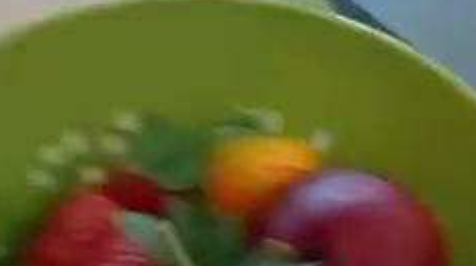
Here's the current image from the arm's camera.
Side to side, the width of the green leaf at pixel (169, 146) is about 2.0 cm.
